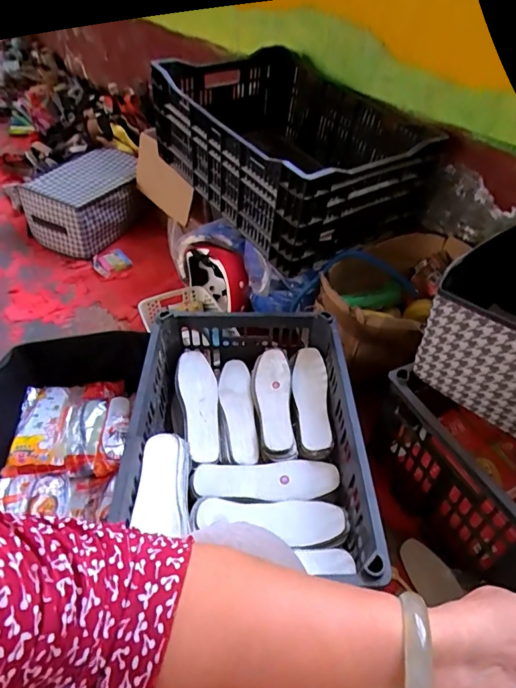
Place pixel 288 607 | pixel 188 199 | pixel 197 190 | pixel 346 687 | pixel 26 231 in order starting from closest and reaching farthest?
pixel 346 687 → pixel 288 607 → pixel 197 190 → pixel 188 199 → pixel 26 231

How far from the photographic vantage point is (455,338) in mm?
633

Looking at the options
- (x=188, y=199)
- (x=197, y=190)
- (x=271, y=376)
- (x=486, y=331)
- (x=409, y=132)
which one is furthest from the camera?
(x=188, y=199)

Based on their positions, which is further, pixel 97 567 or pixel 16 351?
pixel 16 351

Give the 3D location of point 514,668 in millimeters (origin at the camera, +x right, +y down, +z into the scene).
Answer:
(139, 176, 237)

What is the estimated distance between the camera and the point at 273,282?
3.459ft

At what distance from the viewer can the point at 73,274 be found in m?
1.413

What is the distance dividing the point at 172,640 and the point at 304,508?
1.536 ft

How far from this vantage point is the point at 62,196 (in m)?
1.432

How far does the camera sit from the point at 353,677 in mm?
227

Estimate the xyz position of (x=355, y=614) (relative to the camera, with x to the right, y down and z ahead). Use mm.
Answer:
(55, 152, 246)

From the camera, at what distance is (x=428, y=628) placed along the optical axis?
0.244m

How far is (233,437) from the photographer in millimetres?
785

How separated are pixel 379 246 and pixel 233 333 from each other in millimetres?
434

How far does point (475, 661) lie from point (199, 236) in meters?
1.058

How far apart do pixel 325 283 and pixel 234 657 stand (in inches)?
29.87

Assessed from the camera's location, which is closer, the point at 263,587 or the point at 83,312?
the point at 263,587

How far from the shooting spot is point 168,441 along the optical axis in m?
0.687

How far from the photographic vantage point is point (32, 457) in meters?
0.867

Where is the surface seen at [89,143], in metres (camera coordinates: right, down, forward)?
(-0.614, -0.732, 1.596)

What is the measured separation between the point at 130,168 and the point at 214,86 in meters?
0.544

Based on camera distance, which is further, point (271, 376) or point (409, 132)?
point (409, 132)

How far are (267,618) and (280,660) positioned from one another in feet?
0.069
